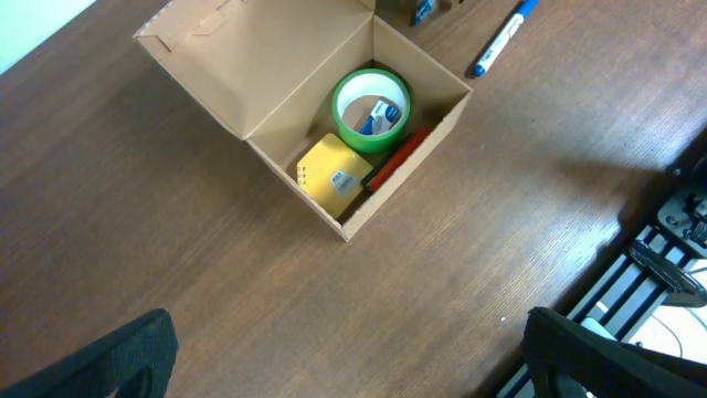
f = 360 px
Centering the tool tip on the box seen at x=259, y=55 calls for a sideways translation of 9.9 centimetres to the left.
The tool-frame vertical offset from the gripper line to the box comes out to 4.3 centimetres up.
Only counting the approach direction, the box is forward of the fingertip plane by 33.0 centimetres.
